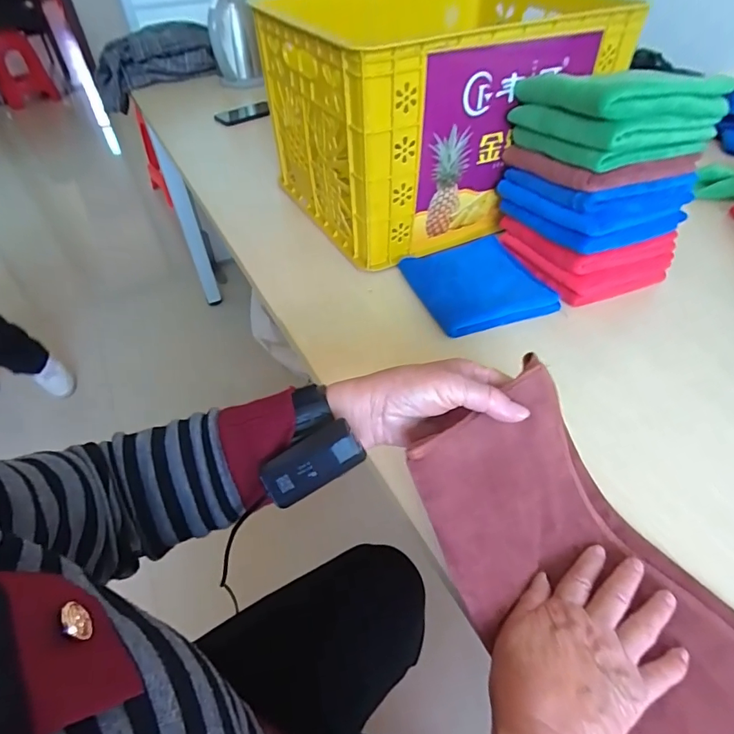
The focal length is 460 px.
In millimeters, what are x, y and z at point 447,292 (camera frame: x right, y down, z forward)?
(109, -100, 623)

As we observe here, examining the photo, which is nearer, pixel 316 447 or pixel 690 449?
pixel 316 447

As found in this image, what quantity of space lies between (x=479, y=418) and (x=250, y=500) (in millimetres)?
173

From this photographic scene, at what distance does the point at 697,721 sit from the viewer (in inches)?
11.86

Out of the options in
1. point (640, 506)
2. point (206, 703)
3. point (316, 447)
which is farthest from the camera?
point (640, 506)

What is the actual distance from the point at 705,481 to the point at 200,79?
6.177 feet

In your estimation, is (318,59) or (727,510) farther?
(318,59)

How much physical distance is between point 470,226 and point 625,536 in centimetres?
53.1

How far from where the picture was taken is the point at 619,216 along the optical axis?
0.583 m

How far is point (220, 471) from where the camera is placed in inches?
12.79

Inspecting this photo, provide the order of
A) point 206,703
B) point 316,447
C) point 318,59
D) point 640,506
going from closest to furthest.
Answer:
point 206,703 < point 316,447 < point 640,506 < point 318,59

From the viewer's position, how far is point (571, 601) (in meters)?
0.333

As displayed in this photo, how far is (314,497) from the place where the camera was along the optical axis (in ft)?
2.262

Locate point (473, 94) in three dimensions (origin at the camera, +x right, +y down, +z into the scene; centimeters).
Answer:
(14.1, -35.9, 60.8)

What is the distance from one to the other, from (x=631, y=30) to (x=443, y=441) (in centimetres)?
74.9

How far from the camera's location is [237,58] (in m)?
1.474

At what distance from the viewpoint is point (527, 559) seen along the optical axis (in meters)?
0.353

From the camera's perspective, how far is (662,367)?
0.535m

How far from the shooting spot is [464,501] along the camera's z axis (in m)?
0.317

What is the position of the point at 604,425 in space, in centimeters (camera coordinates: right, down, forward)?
(24.6, 6.0, 47.9)

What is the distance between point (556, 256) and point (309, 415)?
0.461 metres

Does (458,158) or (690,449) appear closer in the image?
(690,449)

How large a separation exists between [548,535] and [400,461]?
0.144 m
